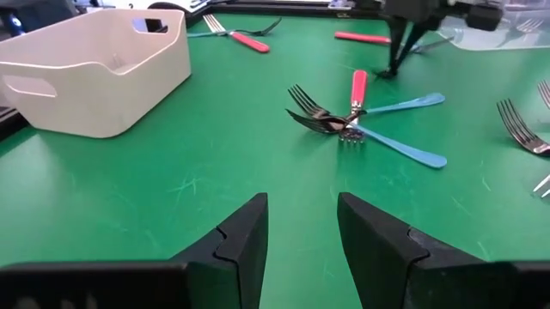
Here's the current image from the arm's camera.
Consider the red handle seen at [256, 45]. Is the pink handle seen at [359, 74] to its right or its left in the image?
Right.

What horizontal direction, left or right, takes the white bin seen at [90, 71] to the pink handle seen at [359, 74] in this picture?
Right.

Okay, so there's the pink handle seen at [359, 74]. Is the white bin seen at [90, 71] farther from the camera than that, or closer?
Closer.

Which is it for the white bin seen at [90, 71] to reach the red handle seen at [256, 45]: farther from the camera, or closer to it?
Farther.

